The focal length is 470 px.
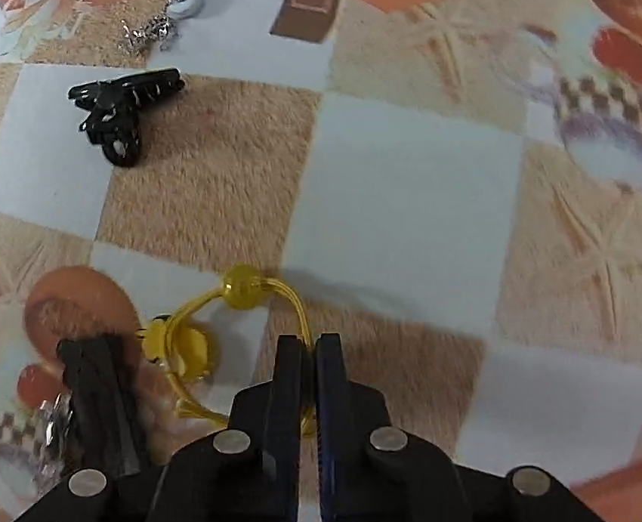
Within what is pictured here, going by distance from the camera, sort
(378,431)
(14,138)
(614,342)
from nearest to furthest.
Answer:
(378,431) < (614,342) < (14,138)

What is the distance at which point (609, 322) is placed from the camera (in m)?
0.128

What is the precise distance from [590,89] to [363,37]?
8.0 centimetres

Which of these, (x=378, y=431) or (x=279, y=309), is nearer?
(x=378, y=431)

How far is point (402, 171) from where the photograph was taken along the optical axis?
13.8cm

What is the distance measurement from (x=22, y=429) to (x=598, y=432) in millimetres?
208

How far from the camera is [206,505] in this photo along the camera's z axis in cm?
6.3

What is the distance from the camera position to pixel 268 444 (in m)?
0.082

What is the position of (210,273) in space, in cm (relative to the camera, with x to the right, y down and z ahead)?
(-3.4, 0.4, 14.2)

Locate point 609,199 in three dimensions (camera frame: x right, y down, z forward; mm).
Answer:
(94, -19, 130)

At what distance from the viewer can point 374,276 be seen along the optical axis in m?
0.137

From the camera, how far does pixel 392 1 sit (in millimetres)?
141

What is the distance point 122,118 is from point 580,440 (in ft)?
0.591

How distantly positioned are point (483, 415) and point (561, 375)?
0.091 feet

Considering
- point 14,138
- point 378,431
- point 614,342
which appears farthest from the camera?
point 14,138

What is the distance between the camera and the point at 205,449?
76 millimetres

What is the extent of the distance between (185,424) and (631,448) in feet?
0.495

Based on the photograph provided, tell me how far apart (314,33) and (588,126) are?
3.84 inches

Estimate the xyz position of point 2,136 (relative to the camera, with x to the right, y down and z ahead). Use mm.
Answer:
(-132, -50, 155)

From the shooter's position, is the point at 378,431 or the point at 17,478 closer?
the point at 378,431

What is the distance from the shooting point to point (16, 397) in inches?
5.80

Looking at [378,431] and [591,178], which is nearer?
[378,431]

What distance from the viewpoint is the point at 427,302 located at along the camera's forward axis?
13.5 cm
